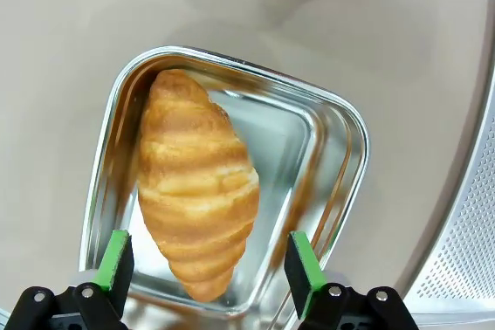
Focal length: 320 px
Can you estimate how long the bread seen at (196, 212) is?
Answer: around 10.8 cm
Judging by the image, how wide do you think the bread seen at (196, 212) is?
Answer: Roughly 6.7 cm.
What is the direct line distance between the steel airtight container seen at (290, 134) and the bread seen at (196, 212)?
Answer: It comes to 7.7 cm.
